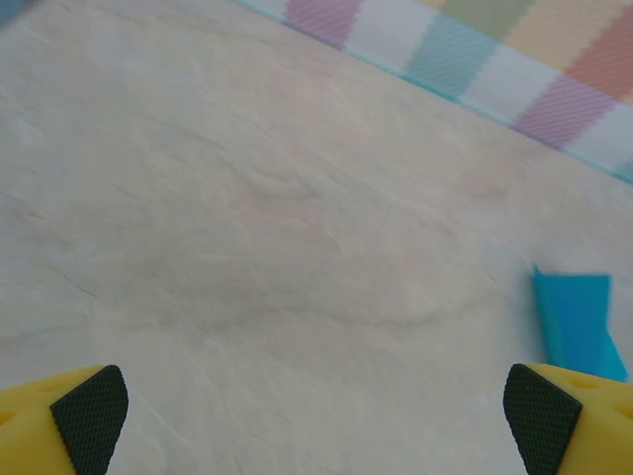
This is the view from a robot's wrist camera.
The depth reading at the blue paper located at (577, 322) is 34.4 cm.
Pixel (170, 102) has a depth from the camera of 37.1 cm.
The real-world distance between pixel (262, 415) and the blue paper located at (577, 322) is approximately 28.7 cm.
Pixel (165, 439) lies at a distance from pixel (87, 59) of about 34.4 cm.
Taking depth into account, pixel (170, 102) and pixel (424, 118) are 29.7 cm apart.
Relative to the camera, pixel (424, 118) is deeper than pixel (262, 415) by 22.0 cm.
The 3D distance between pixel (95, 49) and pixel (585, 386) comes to 45.3 cm.
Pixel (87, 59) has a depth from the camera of 36.6 cm.
